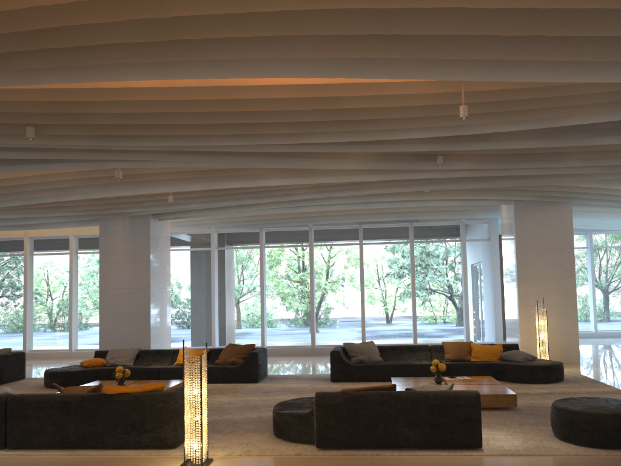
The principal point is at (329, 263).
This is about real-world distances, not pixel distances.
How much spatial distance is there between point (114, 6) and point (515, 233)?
974cm

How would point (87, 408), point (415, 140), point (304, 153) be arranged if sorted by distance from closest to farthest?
point (87, 408) → point (415, 140) → point (304, 153)

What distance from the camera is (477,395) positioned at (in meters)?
5.35

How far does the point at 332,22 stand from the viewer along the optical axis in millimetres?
4321

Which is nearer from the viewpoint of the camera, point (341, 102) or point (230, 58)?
point (230, 58)

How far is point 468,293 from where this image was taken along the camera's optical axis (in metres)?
14.5

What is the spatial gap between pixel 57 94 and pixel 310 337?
995 cm

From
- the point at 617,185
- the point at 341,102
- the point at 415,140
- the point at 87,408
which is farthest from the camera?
the point at 617,185

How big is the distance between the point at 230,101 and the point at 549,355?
8.92m

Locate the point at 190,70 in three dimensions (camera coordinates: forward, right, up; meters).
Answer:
(4.72, -1.22, 1.70)

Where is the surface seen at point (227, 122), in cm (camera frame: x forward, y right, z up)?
(643, -121, 169)

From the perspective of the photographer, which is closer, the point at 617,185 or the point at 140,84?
the point at 140,84

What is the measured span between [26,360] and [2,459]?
10941 mm

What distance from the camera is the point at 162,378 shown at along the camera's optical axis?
32.8ft

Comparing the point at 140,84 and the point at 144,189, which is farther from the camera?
the point at 144,189

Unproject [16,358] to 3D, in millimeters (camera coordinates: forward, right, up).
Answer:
(10868, -6327, -1903)

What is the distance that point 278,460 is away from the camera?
5.19 metres

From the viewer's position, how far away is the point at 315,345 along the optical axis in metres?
14.7

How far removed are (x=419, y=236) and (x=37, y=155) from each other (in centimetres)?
990

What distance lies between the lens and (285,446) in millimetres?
5617

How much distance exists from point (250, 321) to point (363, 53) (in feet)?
36.9

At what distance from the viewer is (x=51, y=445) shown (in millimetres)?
5706

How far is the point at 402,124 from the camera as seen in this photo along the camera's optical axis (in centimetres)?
652
